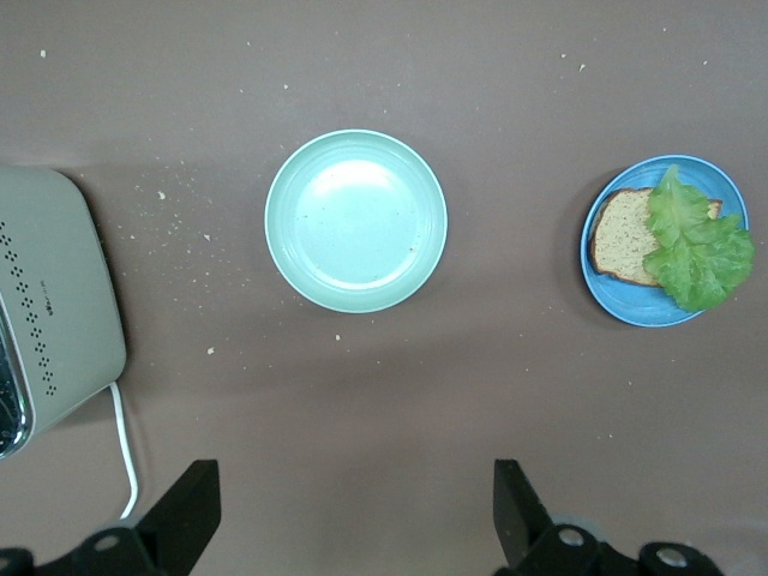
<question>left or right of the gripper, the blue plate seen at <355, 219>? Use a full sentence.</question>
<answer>Measured against the claw, the blue plate seen at <355, 219> lies left.</answer>
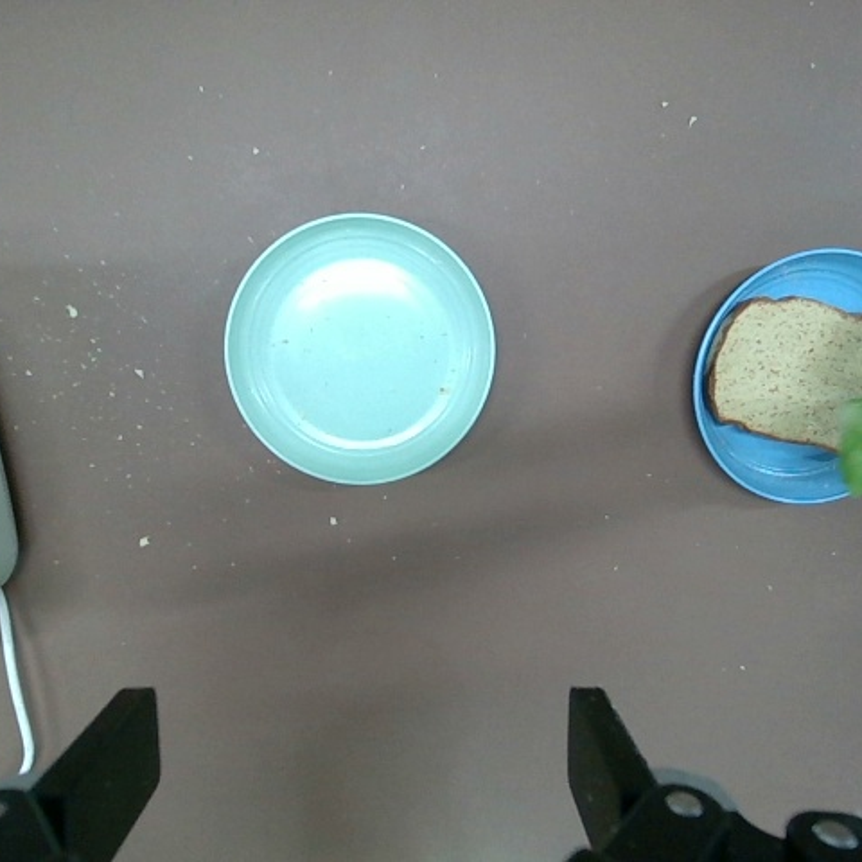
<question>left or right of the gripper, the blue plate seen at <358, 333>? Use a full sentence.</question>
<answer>Measured against the claw, the blue plate seen at <358, 333> lies left.</answer>
